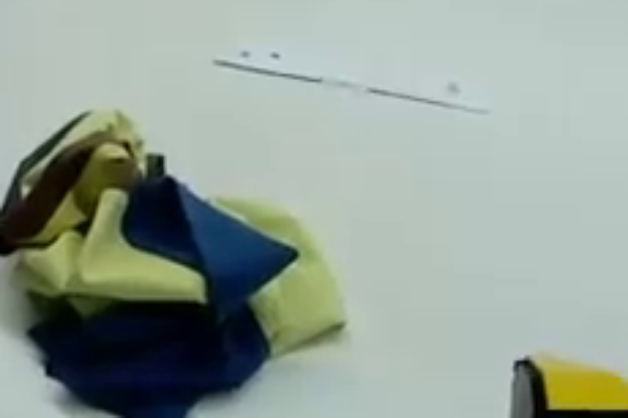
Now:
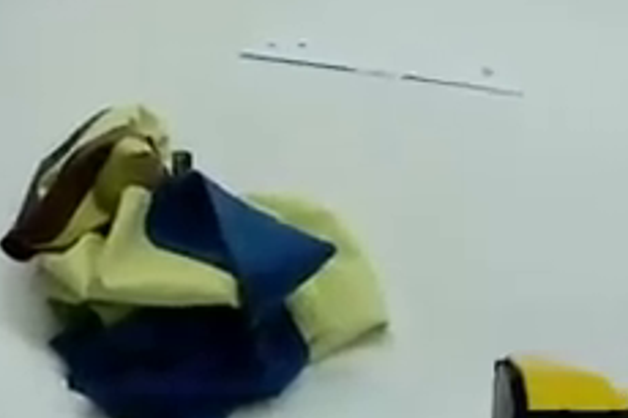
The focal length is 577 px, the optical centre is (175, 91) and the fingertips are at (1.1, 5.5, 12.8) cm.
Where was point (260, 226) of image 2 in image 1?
[228, 230]
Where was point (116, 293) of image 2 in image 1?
[93, 288]
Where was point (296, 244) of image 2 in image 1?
[260, 247]
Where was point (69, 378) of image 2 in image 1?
[46, 365]
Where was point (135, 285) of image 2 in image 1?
[111, 281]
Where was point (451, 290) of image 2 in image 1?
[409, 296]
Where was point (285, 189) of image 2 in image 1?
[252, 195]
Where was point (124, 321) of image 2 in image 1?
[100, 314]
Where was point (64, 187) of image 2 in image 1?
[46, 186]
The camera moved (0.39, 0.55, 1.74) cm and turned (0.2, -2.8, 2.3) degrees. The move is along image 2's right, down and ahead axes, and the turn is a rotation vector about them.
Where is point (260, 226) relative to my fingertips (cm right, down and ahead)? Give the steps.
Same point in image 1: (228, 230)
Lens distortion: small
Corrected for the turn = (228, 230) rotated by (-0.2, 2.8, -2.3) degrees = (262, 230)
Shift in y = 230 - 226 = 4 px, too small to triangulate
Depth by eye: about 25.5 cm
Right of the camera: about 3.9 cm
Down from the camera: about 6.1 cm
From the fingertips = (right, down, depth) - fingertips = (3.9, 6.1, 25.5) - (1.1, 5.5, 12.8) = (2.8, 0.6, 12.7) cm
Between the fingers? no
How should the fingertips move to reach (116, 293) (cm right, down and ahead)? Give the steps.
Same point in image 1: (93, 288)
Lens distortion: small
Corrected for the turn = (93, 288) rotated by (-0.2, 2.8, -2.3) degrees = (129, 292)
Shift in x = 129 - 116 = 13 px
Pixels from centre = 129 - 175 = -46 px
Depth = (focal length * move right - pixels from centre * move ahead) / shift = (577 * 0.39 - (-46) * 1.74) / 13 = (225.03 - (-80.04)) / 13 = 305.07 / 13 = 23.5 cm
Right of the camera: about -2.5 cm
Down from the camera: about 8.6 cm
From the fingertips = (right, down, depth) - fingertips = (-2.5, 8.6, 23.5) - (1.1, 5.5, 12.8) = (-3.6, 3.1, 10.7) cm
Between the fingers? no
